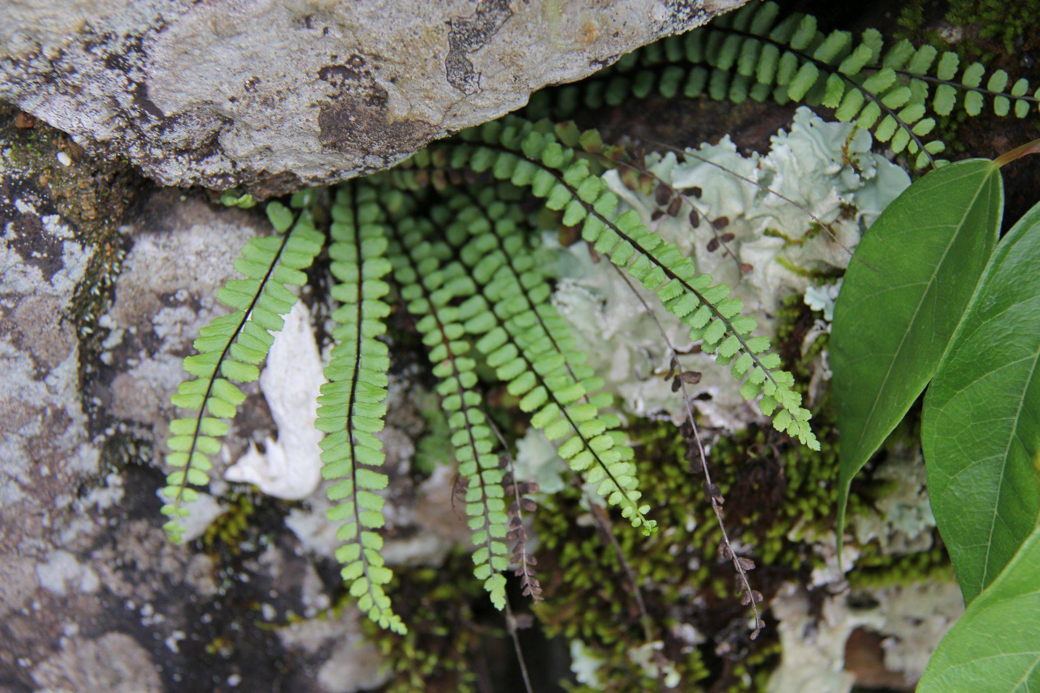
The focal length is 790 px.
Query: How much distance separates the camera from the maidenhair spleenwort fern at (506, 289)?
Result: 0.162 meters
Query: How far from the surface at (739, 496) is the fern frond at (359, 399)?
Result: 0.085 meters
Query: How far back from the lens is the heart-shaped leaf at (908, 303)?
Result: 0.130 meters
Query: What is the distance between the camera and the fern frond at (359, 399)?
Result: 0.141 meters
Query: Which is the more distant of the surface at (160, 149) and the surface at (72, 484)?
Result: the surface at (72, 484)
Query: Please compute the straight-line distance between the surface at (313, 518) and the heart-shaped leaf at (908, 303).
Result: 0.128 meters
